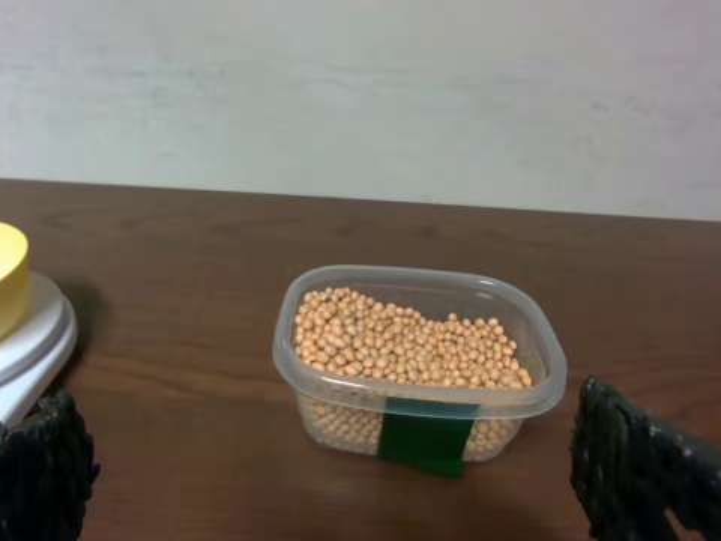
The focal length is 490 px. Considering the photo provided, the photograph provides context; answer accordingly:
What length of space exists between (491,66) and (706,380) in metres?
0.37

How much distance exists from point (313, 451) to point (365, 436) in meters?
0.04

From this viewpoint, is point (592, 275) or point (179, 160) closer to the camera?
point (592, 275)

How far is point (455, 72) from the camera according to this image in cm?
54.8

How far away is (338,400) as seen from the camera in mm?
240

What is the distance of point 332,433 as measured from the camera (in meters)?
0.28

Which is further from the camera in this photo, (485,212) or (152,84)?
(485,212)

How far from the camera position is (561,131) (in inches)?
23.03

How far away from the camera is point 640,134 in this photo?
589 mm

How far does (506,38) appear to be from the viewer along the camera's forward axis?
0.53 meters

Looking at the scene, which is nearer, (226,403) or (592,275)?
(226,403)

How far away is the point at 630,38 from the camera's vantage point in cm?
53.8

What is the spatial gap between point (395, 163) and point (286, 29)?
196 millimetres

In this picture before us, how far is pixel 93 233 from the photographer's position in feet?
1.61

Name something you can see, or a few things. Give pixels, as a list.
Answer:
- clear tub (415, 401)

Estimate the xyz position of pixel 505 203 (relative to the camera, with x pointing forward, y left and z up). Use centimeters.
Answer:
(62.9, -18.1, 8.4)

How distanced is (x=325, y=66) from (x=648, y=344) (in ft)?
1.36

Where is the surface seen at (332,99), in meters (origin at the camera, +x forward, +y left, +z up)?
(0.558, 0.033, 0.196)
